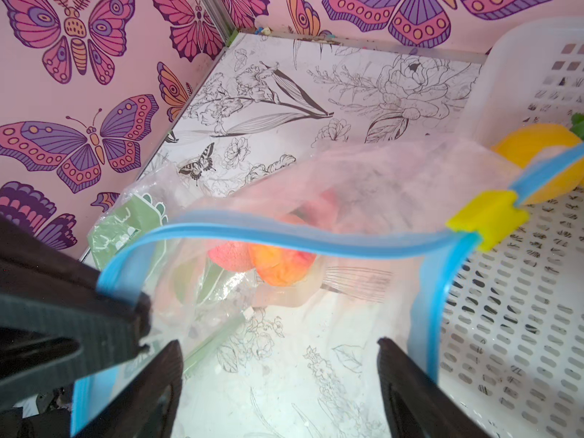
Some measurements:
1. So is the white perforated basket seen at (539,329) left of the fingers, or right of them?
The white perforated basket seen at (539,329)? right.
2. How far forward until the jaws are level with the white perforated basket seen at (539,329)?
Still 10.0 cm.
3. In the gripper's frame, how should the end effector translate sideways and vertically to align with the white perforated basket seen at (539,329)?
It's 24.0 cm right and 10.3 cm down in the gripper's frame.
